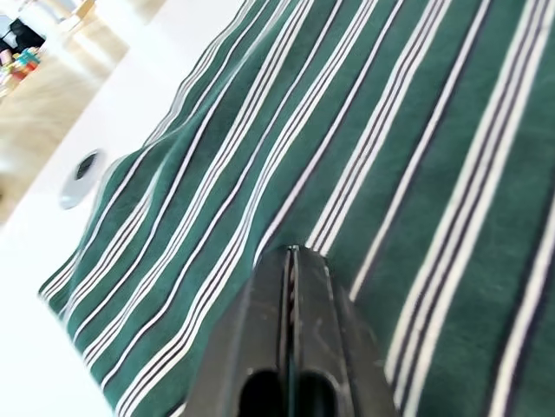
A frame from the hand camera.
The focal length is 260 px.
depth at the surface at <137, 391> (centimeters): 10.3
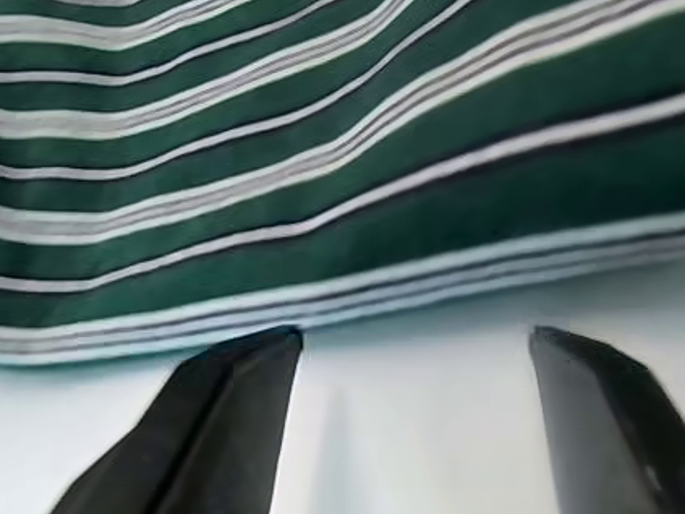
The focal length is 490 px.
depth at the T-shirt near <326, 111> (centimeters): 14.7
